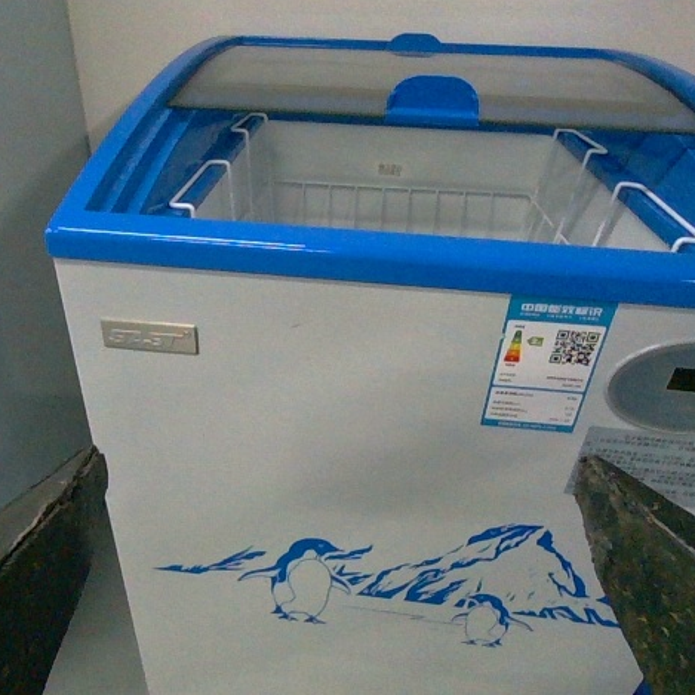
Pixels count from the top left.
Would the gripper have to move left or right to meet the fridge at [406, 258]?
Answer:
Right
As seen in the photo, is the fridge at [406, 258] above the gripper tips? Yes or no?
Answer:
Yes
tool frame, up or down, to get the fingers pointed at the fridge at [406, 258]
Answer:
Down
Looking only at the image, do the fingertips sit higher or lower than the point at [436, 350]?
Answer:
Lower
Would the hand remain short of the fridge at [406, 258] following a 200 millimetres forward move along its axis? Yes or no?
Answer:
Yes
